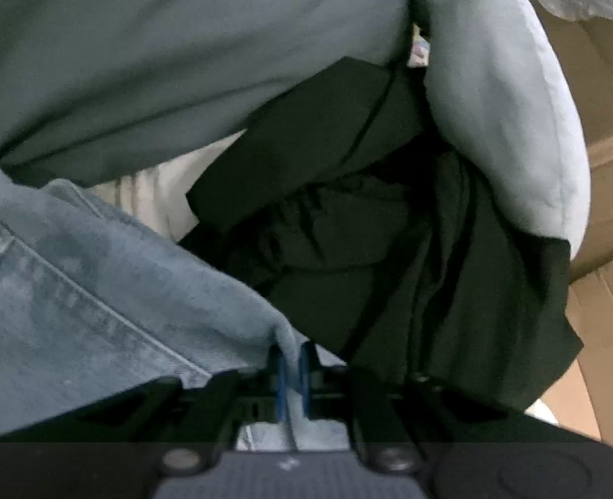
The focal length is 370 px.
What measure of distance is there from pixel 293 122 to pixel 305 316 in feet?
0.31

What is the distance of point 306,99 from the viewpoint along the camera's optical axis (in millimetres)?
172

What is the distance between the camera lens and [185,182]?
190mm

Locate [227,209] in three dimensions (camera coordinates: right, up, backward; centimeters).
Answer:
(-3.7, 1.9, -16.7)

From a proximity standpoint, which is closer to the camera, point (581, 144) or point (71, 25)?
point (71, 25)

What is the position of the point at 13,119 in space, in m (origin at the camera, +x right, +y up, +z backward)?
(-0.152, 0.069, -0.132)

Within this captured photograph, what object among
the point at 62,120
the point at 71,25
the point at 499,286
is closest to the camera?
the point at 71,25

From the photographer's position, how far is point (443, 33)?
17.2 centimetres

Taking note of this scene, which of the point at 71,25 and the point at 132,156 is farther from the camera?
the point at 132,156

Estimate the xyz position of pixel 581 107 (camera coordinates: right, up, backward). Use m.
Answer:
(0.294, 0.150, -0.277)

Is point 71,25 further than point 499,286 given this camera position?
No

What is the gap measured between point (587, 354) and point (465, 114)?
1.296ft

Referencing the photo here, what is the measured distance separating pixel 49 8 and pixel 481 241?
0.25m

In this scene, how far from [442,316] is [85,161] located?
0.21m

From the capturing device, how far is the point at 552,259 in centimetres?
17.2

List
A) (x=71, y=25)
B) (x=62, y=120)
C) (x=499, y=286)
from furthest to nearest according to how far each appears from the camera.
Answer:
(x=499, y=286) → (x=62, y=120) → (x=71, y=25)

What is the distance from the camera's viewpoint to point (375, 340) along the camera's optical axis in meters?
0.17

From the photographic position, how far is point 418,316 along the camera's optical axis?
0.18 metres

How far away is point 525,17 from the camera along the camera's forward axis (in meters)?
0.14

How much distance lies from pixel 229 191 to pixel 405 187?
3.83 inches

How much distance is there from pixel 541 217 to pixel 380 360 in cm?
12.1

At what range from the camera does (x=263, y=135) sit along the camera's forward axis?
0.17 meters

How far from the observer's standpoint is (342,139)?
175 millimetres
